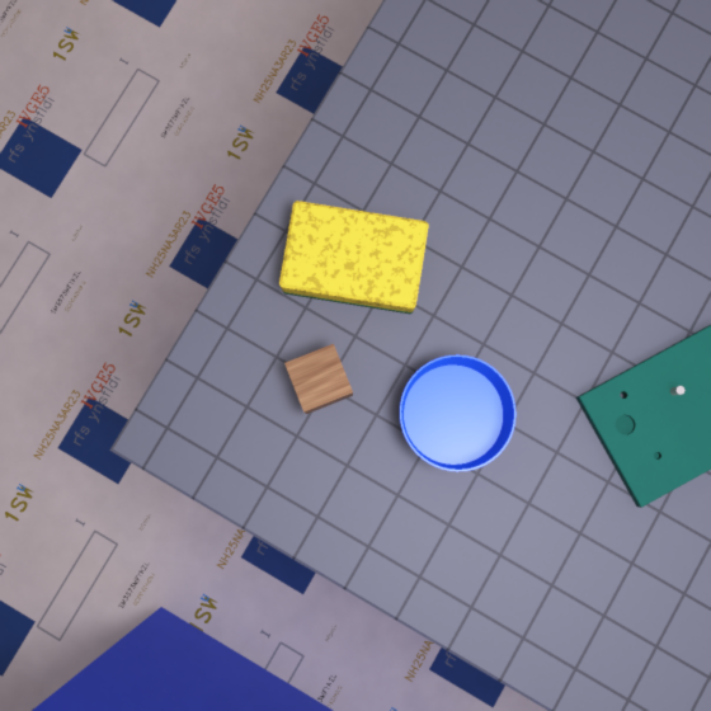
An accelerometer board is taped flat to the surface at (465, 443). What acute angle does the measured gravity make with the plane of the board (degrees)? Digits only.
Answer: 90
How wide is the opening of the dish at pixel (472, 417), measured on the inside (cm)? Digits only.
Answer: 7
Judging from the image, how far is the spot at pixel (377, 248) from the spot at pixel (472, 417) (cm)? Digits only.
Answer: 12
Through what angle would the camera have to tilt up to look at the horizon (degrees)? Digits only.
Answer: 84
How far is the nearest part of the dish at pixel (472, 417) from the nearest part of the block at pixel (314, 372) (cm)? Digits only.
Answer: 3
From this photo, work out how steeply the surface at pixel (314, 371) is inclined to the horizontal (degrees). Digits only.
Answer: 0
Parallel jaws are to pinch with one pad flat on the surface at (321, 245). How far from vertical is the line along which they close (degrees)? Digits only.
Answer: 0
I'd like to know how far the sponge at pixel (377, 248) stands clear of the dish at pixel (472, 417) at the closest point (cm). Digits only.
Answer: 4
